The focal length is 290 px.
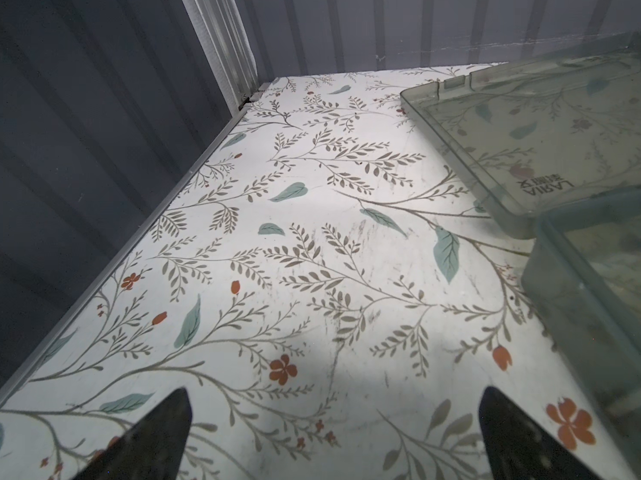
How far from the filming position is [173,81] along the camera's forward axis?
37.2cm

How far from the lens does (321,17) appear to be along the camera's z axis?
0.373 m

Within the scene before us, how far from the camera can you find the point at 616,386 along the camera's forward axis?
0.320 feet

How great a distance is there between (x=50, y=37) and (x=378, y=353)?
35.8 centimetres

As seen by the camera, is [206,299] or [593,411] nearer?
[593,411]

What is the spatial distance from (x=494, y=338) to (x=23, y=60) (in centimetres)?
38.7

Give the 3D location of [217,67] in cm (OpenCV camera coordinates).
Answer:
(-14.7, -23.4, 42.6)

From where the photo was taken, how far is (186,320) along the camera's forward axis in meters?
0.184

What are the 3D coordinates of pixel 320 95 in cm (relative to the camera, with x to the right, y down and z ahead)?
(0.1, -15.9, 34.0)

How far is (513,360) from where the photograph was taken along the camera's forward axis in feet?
0.428

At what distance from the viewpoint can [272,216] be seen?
0.227 m

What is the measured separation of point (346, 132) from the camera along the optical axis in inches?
10.98

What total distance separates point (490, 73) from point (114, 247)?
0.416m

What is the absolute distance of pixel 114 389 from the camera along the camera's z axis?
166 millimetres

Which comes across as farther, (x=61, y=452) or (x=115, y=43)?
(x=115, y=43)

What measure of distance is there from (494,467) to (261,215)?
0.194 meters

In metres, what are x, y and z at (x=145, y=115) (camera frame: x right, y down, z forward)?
(-0.200, -0.134, 0.342)

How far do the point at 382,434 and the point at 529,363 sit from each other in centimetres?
7.3

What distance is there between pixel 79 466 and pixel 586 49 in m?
0.483

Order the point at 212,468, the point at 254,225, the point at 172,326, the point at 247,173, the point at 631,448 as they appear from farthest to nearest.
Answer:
the point at 247,173, the point at 254,225, the point at 172,326, the point at 212,468, the point at 631,448

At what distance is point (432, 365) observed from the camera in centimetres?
13.7

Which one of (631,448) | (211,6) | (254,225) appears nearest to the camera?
(631,448)
